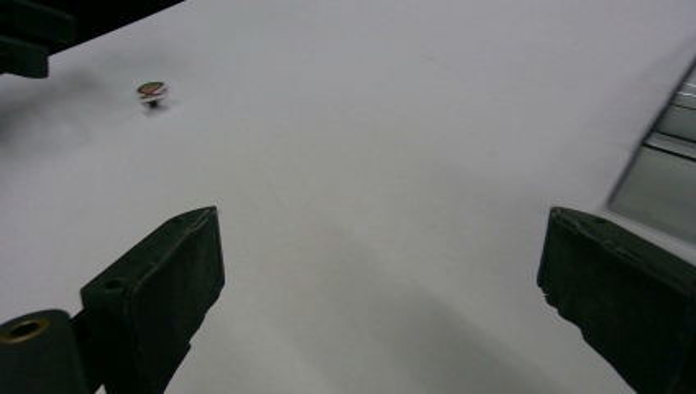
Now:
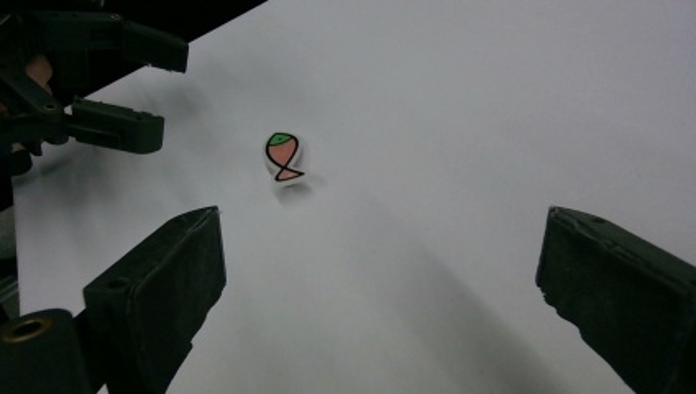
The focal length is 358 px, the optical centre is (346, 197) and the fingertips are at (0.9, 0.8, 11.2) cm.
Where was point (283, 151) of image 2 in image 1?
[150, 88]
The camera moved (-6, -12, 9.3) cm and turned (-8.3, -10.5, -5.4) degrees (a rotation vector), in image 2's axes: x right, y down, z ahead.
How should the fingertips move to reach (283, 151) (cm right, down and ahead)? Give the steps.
Match in image 1: (150, 88)
Lens distortion: small
With the camera's turn undone = (150, 88) rotated by (8.3, 10.5, 5.4) degrees = (233, 24)
Parallax in y = 24 - 151 = -127 px
Pixels from centre = 24 - 197 = -173 px
Depth = (focal length × move down - pixels from centre × move ahead) / parallax = (358 × (-12) - (-173) × 9.3) / (-127) = (-4296 - (-1608.9)) / (-127) = -2687.1 / (-127) = 21.2 cm
Right of the camera = (x - centre x) × depth / focal length = (283 - 346) × 21.2 / 358 = -3.7 cm
Down from the camera = (y - centre y) × depth / focal length = (151 - 197) × 21.2 / 358 = -2.7 cm
From the fingertips = (right, down, depth) - fingertips = (-3.7, -2.7, 21.2) - (0.9, 0.8, 11.2) = (-4.6, -3.5, 10.0) cm
Would closing now pinch that exact spot? no
